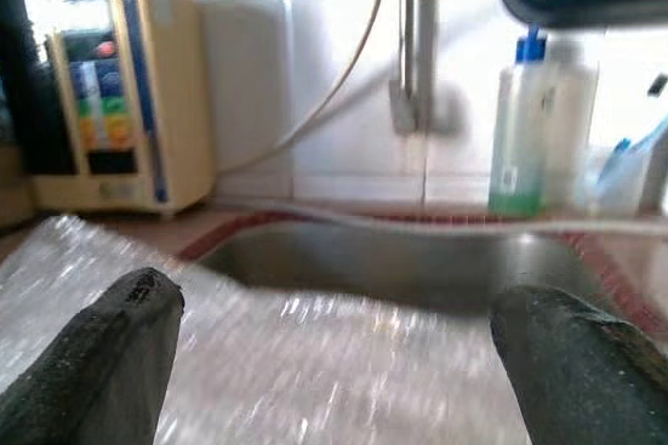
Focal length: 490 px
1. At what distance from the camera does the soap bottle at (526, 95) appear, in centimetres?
54.0 centimeters
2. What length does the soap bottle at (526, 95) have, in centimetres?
20.8 centimeters
